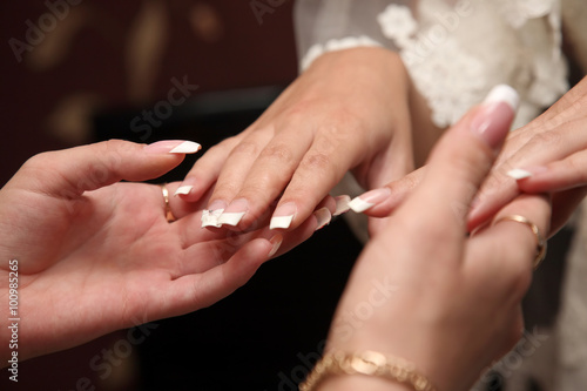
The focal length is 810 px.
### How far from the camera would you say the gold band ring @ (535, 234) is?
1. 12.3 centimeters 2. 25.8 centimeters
2

